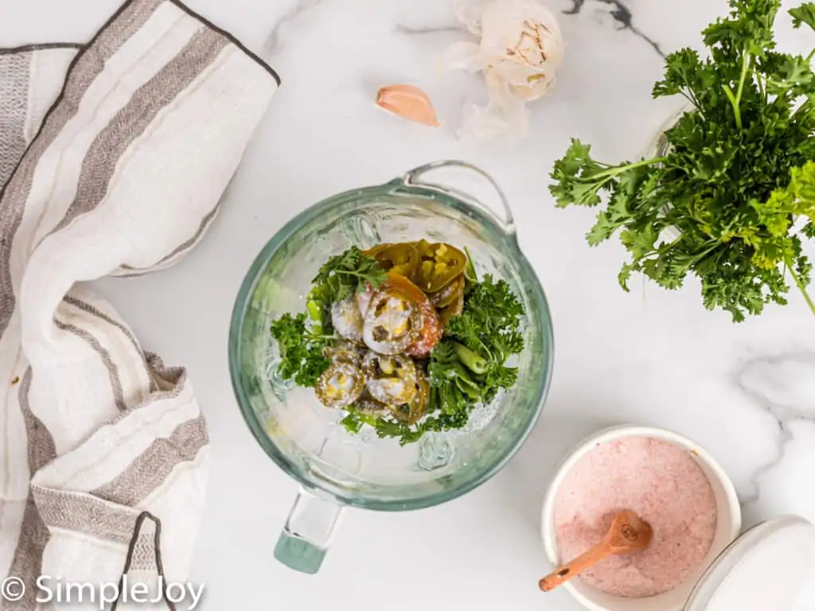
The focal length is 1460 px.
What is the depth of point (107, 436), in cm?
70.4
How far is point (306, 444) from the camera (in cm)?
68.1
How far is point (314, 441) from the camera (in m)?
0.682
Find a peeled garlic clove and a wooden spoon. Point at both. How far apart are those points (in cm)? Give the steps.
Peeled garlic clove: at (407, 103), depth ≈ 72.6 cm
Wooden spoon: at (610, 545), depth ≈ 71.1 cm
Difference across the image ≈ 23.8 cm
Depth difference = 72.6 - 71.1 = 1.5 cm
Straight-line distance = √(difference across the image² + depth difference²) = √(23.8² + 1.5²) = 23.8 cm
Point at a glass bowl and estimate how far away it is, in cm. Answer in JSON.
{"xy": [316, 426], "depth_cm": 68.0}
